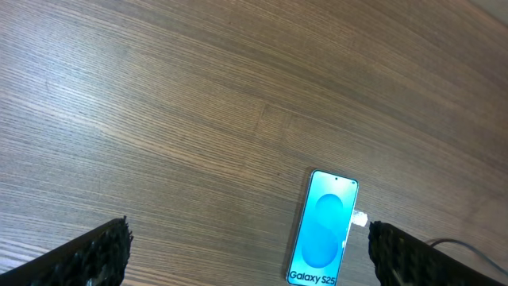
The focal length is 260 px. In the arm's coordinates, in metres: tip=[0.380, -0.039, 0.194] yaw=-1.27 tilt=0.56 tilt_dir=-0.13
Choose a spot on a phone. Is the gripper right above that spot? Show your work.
Phone: pixel (332, 191)
Spot straight below the gripper: (206, 181)
Gap right in the image ≈ 0.159 m
Gap up in the image ≈ -0.015 m
Image right, in the arm's axes = (cos(yaw), sin(yaw)) = (cos(-1.27), sin(-1.27)) = (0.296, -0.955)
Image up, in the arm's axes = (-sin(yaw), cos(yaw)) = (0.955, 0.296)
Move = gap right * image right + gap up * image up = 0.159 * (0.296, -0.955) + (-0.015) * (0.955, 0.296) = (0.033, -0.156) m
Target = tip + move = (0.380, -0.039) + (0.033, -0.156) = (0.413, -0.195) m
Distance to move = sqrt(0.033^2 + (-0.156)^2) = 0.159 m
Lined up (within 0.02 m)? 0.159 >= 0.02, so no
